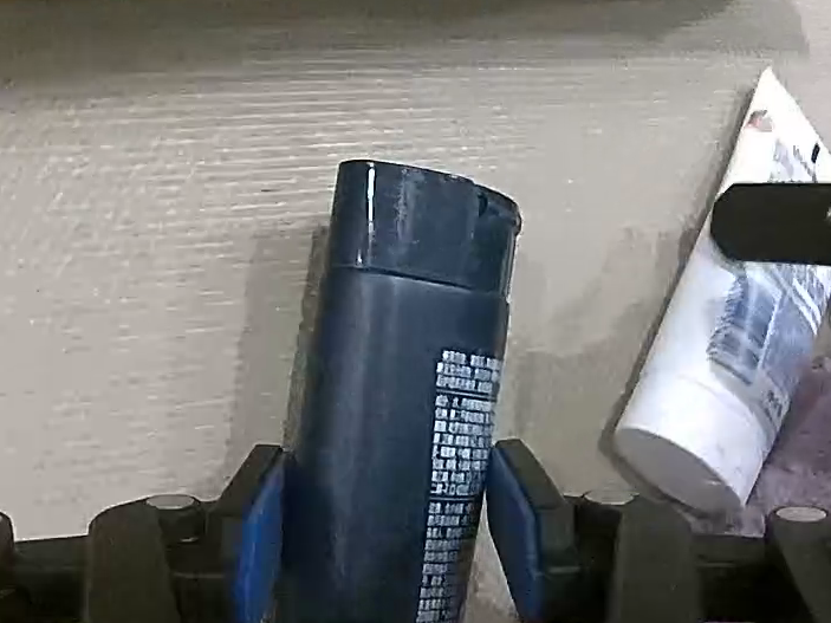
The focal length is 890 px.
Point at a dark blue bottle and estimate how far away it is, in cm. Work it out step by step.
Position in the image: (409, 325)
Endpoints: (300, 428), (486, 458)
Apparent size = sqrt((486 - 300)**2 + (458 - 428)**2) = 188 px
Actual size ~ 2.9 cm
Distance = focal length * actual size / apparent size = 890 * 2.9 / 188 = 13.7 cm
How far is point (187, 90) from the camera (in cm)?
17.4
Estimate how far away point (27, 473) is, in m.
0.15
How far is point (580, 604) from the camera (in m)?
0.10
